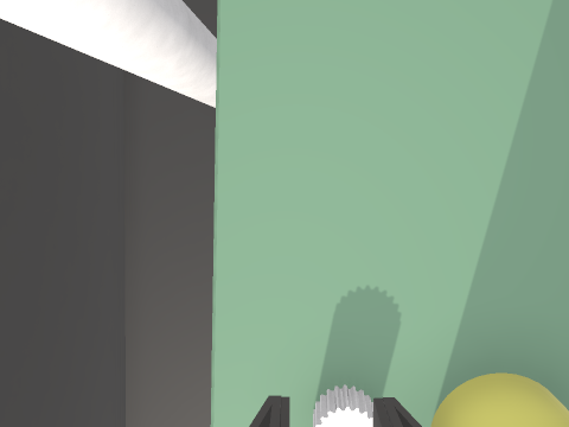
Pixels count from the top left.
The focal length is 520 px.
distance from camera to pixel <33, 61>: 754 millimetres.
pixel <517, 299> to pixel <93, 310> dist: 885 millimetres.
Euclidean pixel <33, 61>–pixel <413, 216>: 686 millimetres.
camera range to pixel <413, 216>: 263 millimetres.
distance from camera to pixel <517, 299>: 264 millimetres.
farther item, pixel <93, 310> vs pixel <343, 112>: Pixel <93, 310>.
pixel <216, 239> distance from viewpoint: 270 millimetres.
